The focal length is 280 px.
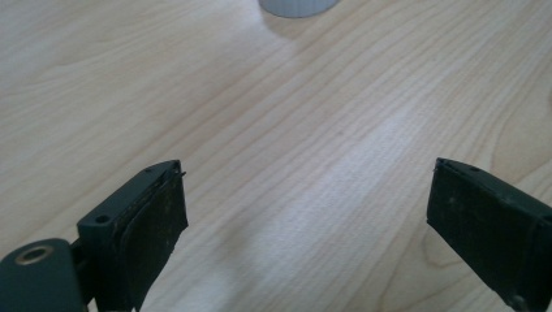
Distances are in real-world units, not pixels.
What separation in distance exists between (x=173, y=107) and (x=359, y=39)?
11.7 centimetres

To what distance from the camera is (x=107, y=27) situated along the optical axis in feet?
0.66

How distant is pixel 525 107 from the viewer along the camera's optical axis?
13.6cm

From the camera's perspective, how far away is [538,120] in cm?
13.2

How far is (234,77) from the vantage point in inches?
6.52

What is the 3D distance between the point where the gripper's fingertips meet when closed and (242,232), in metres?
0.04

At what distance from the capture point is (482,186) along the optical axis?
0.07 m

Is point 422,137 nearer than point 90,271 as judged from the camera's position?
No

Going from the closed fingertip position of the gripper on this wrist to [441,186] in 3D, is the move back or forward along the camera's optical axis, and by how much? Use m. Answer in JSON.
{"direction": "back", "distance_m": 0.024}

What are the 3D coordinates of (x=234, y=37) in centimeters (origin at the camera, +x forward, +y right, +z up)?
(18.1, -2.6, 7.6)

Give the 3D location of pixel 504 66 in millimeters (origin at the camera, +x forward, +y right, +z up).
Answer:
(147, 121, 47)

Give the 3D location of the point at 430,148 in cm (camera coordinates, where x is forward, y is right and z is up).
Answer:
(13.2, 7.3, 0.3)

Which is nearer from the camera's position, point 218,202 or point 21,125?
point 218,202

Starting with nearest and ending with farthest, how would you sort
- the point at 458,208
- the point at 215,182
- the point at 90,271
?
the point at 90,271
the point at 458,208
the point at 215,182

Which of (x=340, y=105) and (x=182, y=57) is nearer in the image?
(x=340, y=105)

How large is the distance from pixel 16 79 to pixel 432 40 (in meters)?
0.27

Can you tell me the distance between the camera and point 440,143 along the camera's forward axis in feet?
0.43

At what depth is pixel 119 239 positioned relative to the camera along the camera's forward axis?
2.42 inches

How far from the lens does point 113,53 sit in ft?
0.61

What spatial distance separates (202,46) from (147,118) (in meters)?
0.06

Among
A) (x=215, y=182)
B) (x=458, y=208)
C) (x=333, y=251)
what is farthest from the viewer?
(x=215, y=182)

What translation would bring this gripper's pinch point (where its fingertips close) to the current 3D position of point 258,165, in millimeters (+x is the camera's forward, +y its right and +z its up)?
(27, -19, 2)

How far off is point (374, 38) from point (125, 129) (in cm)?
15.4

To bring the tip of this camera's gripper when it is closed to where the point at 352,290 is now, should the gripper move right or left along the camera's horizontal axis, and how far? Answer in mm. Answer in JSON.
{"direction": "right", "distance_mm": 20}

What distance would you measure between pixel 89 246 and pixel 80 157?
11.7cm

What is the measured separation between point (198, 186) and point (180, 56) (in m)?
0.09

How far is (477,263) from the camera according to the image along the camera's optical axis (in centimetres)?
7.7
